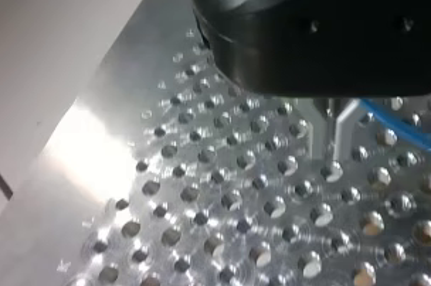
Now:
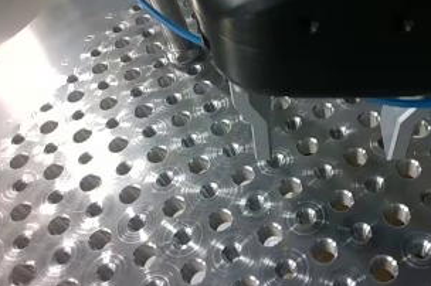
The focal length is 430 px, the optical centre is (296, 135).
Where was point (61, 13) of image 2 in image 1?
[139, 36]
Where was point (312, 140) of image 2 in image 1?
out of view
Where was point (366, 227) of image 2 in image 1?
out of view
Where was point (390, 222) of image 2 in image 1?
out of view
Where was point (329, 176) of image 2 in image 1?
out of view
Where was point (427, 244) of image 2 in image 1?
out of view
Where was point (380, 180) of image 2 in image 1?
out of view
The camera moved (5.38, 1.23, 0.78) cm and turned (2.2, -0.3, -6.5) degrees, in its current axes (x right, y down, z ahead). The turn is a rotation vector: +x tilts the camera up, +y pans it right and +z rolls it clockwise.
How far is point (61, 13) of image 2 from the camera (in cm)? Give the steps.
Match in image 1: (139, 36)
Lens distortion: small
With the camera's turn undone = (139, 36) rotated by (-2.2, 0.3, 6.5) degrees = (154, 37)
Disparity in x = 154 - 61 = 93 px
Pixels from centre = 154 - 296 = -142 px
Depth = (focal length × move right - pixels from centre × move ahead) / disparity = (430 × 5.38 - (-142) × 0.78) / 93 = (2313.4 - (-110.76)) / 93 = 2424.16 / 93 = 26.1 cm
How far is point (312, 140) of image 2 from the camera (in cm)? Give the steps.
Match in image 1: out of view, so can't triangulate
Estimated depth ≈ 17.6 cm
